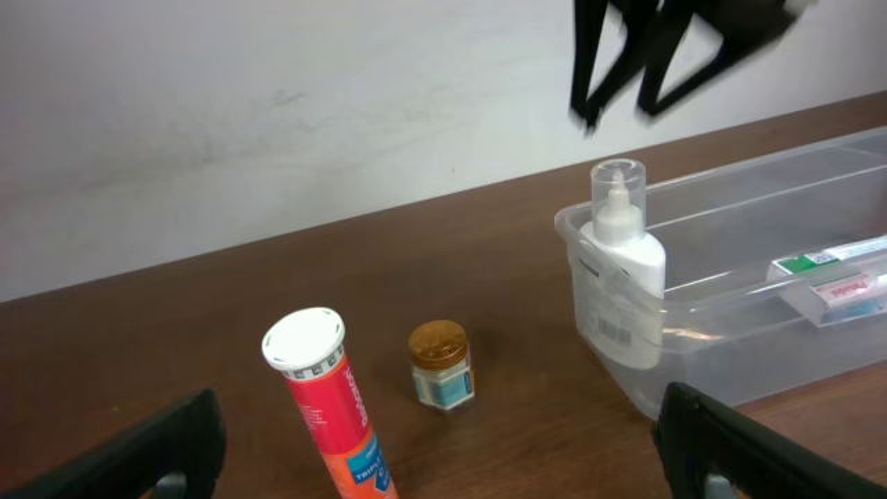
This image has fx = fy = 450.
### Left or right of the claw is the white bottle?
right

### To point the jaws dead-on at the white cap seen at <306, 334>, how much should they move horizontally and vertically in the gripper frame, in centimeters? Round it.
5 to the left and 4 down

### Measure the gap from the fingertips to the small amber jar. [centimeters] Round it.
20

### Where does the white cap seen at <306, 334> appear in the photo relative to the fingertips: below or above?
above

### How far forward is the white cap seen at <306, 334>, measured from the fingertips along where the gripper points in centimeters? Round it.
7

